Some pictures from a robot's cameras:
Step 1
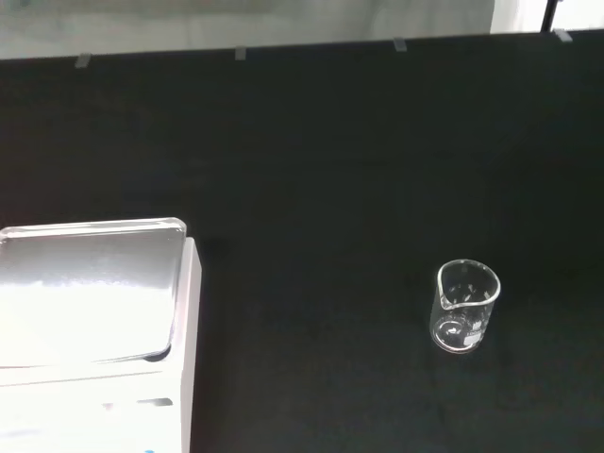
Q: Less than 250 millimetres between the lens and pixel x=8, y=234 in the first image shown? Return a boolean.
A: False
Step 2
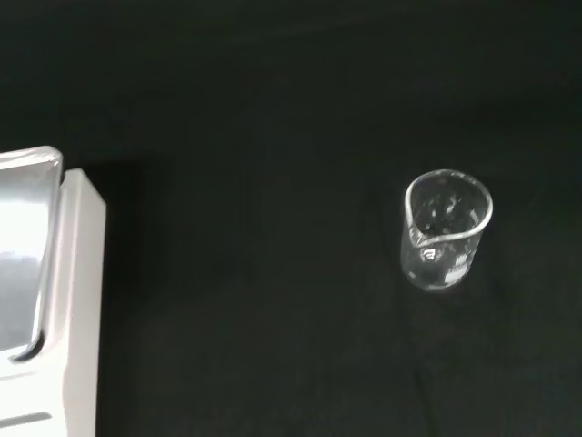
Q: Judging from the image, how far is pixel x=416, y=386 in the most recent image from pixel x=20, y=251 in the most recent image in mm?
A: 279 millimetres
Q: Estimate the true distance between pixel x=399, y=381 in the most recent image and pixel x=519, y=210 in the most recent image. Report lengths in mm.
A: 169 millimetres
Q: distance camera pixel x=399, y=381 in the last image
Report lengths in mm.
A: 374 millimetres
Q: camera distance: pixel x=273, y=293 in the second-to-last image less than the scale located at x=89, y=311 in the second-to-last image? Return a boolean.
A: False
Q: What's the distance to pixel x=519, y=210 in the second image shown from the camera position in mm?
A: 439 millimetres
